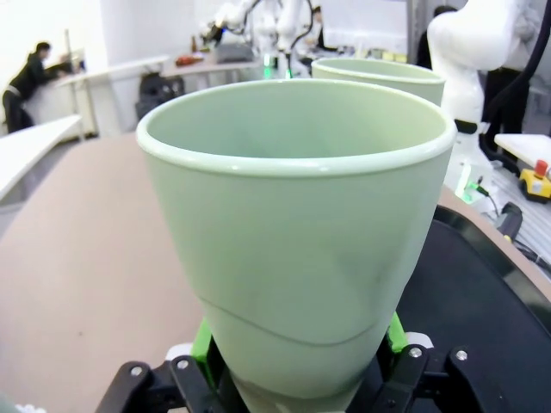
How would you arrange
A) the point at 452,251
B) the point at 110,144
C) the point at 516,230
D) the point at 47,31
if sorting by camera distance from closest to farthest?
the point at 452,251 → the point at 516,230 → the point at 110,144 → the point at 47,31

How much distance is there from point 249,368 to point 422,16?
4.265m

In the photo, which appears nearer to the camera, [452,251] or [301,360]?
[301,360]

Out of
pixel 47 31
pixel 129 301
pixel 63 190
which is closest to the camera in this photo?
pixel 129 301

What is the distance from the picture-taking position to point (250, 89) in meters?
0.105

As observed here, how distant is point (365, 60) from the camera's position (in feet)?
0.670

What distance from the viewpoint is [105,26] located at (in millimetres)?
2648

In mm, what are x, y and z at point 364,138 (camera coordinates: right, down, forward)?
(31, -25, 105)

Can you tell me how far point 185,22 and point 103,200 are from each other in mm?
4619

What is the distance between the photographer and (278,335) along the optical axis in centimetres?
7.6

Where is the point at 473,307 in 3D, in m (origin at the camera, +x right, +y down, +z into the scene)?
(0.159, 0.077, 0.208)

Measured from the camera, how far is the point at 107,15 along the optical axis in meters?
2.639

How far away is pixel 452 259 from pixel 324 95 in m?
0.226

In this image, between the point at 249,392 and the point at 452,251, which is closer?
the point at 249,392

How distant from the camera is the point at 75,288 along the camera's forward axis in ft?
0.776

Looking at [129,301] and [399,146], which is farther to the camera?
[129,301]

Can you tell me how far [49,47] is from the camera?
2.718m

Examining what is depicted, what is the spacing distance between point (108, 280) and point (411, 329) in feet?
0.819

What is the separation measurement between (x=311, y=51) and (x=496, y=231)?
229.1 centimetres

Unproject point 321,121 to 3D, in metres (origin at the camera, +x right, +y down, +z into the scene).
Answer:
(0.017, -0.033, 0.111)

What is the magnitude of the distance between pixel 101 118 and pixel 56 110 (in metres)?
0.632

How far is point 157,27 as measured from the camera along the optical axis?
12.517 feet

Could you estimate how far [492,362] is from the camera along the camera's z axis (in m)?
0.164
